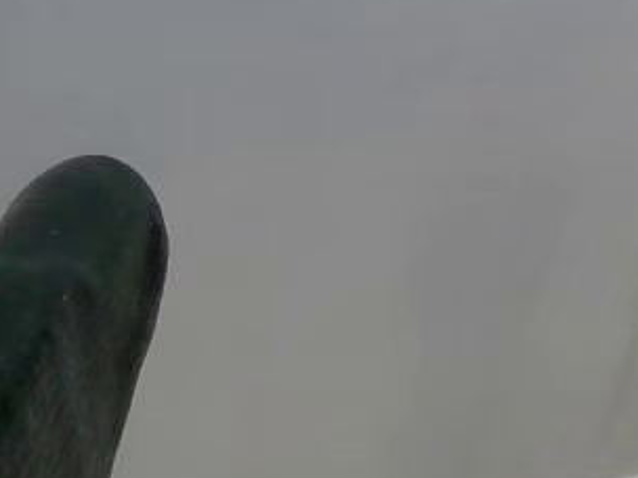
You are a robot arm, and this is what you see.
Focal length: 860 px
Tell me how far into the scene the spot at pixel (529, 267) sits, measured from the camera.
The camera is 54.2 cm from the spot at pixel (529, 267).
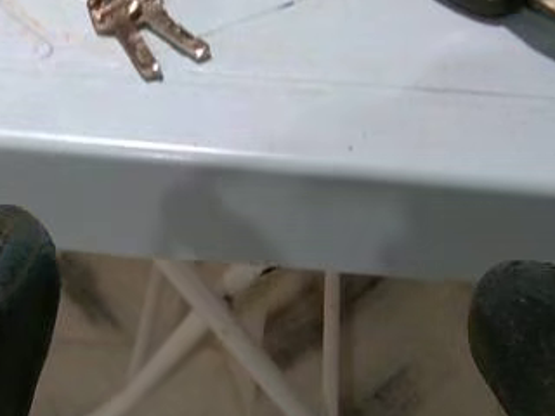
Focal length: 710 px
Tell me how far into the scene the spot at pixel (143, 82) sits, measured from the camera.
The camera is 19.1 cm from the spot at pixel (143, 82).
